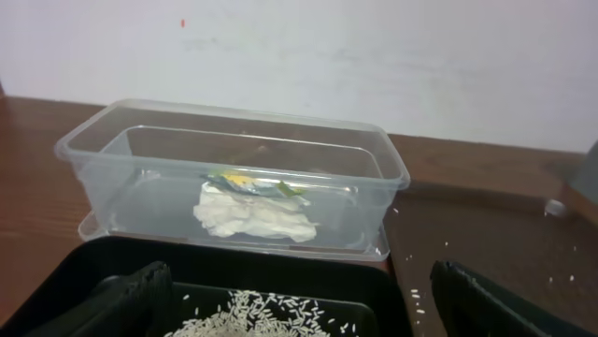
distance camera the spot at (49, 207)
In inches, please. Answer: 13.6 in from the camera.
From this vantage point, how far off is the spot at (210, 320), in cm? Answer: The depth is 24.9 cm.
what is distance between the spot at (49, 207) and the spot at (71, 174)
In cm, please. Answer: Best guess: 6.8 cm.
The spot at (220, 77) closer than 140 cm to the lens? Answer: yes
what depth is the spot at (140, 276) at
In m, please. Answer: 0.080 m or so.
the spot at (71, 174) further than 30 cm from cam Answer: yes
